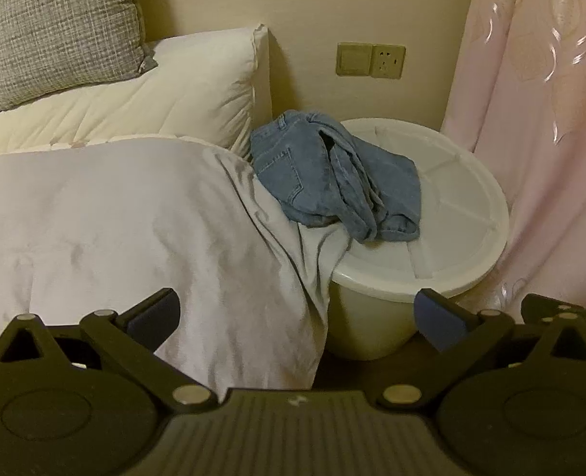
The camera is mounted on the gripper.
Which of the white round bin at 459,206 and the white duvet at 87,225 is at the greater distance from the camera? Answer: the white round bin
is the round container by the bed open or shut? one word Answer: Shut
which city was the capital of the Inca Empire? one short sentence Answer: Cusco was the capital of the Inca Empire.
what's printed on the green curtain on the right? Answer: The curtain is pink, not green.
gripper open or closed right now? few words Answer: Open, fingers apart
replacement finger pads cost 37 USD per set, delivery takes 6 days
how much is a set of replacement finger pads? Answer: A set of replacement finger pads costs 37 USD.
How far is the surface at 355,283 from me, looking through this camera? I need it in inches. Answer: 22.7 inches
